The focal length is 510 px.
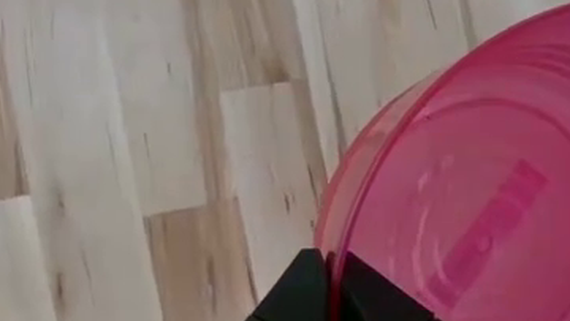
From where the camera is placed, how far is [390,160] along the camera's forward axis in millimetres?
128

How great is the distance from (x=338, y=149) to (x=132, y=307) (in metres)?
0.12

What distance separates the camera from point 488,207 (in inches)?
5.36

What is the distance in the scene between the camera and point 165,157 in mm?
234

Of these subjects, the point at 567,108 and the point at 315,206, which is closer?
the point at 567,108

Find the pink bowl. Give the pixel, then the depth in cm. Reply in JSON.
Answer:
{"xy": [562, 206], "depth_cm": 14.0}

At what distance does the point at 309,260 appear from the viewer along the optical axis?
0.323ft

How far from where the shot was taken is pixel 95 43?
232mm

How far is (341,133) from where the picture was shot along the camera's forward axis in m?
0.25

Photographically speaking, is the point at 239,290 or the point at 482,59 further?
the point at 239,290

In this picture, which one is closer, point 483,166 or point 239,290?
point 483,166

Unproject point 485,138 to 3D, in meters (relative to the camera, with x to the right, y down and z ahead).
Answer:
(0.052, -0.006, 0.133)

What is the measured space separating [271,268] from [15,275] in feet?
0.37

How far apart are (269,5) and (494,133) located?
0.489 feet

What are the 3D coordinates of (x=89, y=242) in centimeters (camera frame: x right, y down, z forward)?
(-8.6, 3.6, 22.3)

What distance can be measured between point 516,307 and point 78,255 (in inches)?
6.90

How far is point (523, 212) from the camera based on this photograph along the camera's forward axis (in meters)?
0.14

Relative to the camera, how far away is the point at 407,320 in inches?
2.86
